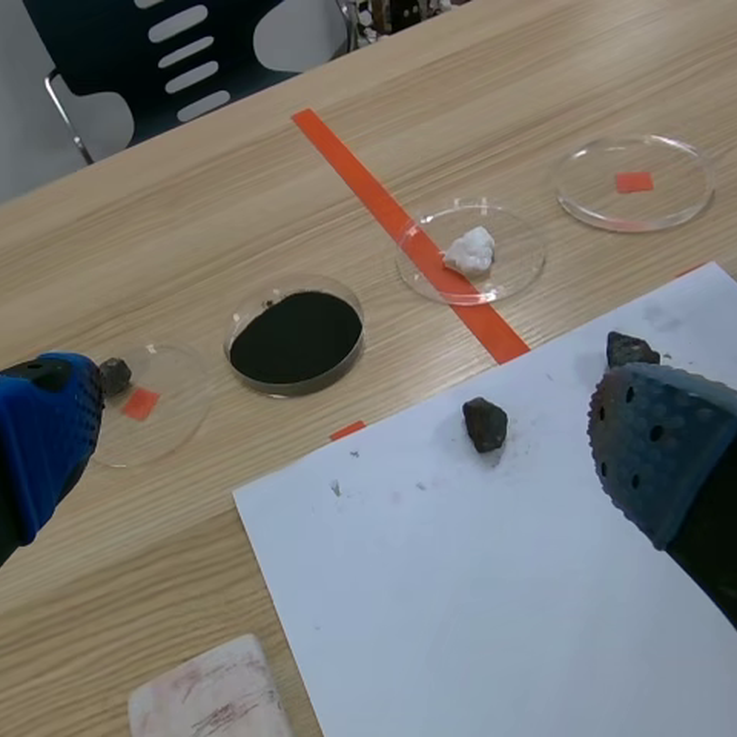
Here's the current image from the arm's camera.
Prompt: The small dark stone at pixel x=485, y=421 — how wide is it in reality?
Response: I'd estimate 2.0 centimetres.

